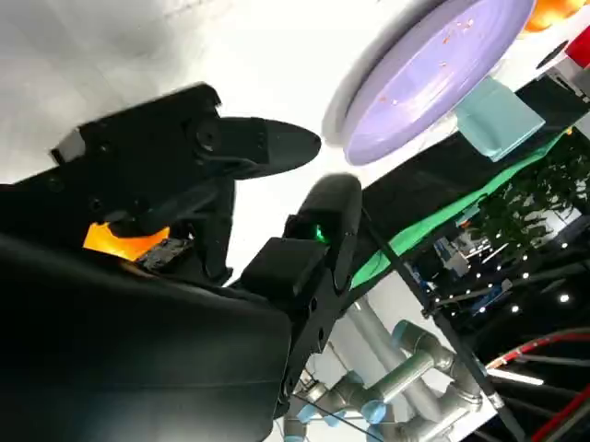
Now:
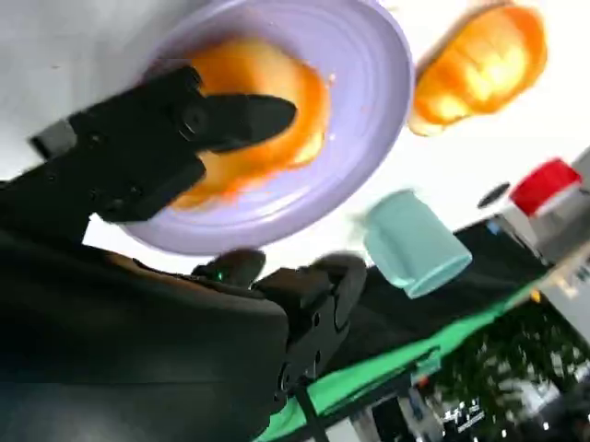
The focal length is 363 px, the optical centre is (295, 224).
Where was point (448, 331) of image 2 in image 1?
[496, 178]
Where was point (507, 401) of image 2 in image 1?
[531, 230]
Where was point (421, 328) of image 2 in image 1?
[475, 180]
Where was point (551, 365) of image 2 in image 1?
[575, 191]
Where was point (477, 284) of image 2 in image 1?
hidden
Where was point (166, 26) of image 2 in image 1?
[393, 31]
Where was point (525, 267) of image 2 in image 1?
[570, 111]
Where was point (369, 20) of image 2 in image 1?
out of view
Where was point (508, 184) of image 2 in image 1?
[566, 42]
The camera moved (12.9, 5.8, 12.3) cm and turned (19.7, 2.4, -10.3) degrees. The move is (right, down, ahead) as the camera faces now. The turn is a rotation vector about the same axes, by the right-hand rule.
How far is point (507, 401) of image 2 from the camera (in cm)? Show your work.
In image 1: (531, 230)
Lens distortion: small
With the camera's turn undone = (531, 230) rotated by (-19.7, -2.4, 10.3) degrees = (513, 403)
Shift in x = 513 - 507 = 6 px, too small to triangulate
Depth by eye: about 341.9 cm
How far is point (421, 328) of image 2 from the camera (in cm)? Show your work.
In image 1: (475, 180)
Lens distortion: small
With the camera's turn undone = (475, 180) rotated by (-19.7, -2.4, 10.3) degrees = (456, 338)
Shift in x = 456 - 421 = 35 px
Pixels from centre = 456 - 295 = 161 px
Depth = (focal length * move right - pixels from centre * move ahead) / shift = (363 * 12.9 - 161 * 12.3) / 35 = (4682.7 - 1980.3) / 35 = 2702.4 / 35 = 77.2 cm
